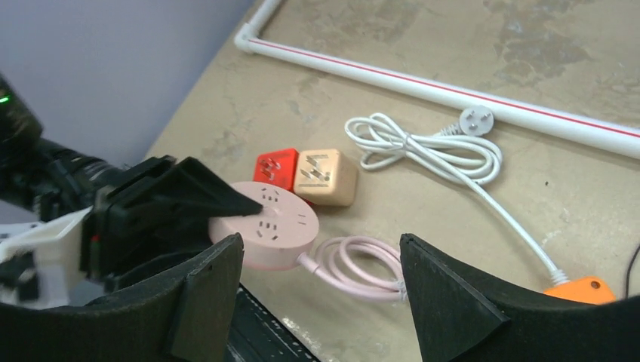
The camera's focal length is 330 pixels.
The approach depth from the fingertips to the round pink socket hub is about 8.5 cm.
Along the tool axis, the beige cube adapter near (325, 181) sits beyond the tool tip by 17.6 cm.
Distance from the claw tips to the red cube adapter near (276, 164) is estimated at 27.7 cm.
The white plug near (476, 117) sits 28.0 cm from the gripper's fingertips.
Along where the gripper points, the separation between its tips and the white pipe near (603, 135) is 15.3 cm.
